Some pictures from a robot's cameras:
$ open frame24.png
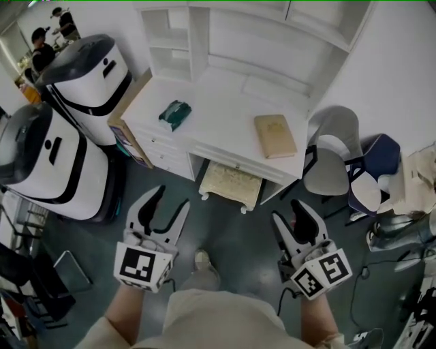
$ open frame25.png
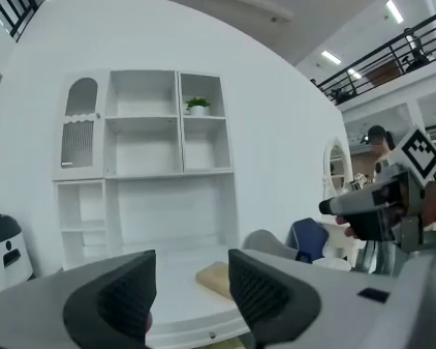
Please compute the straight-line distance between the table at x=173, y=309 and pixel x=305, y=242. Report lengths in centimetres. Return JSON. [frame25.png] {"estimate_cm": 123.2}
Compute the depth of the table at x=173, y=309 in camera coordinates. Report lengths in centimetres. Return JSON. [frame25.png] {"estimate_cm": 44.2}
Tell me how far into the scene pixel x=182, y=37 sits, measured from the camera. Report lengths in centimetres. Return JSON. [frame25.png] {"estimate_cm": 114.5}
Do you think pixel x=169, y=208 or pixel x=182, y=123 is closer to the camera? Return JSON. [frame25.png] {"estimate": "pixel x=182, y=123"}
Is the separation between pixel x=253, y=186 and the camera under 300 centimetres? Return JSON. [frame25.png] {"estimate": true}
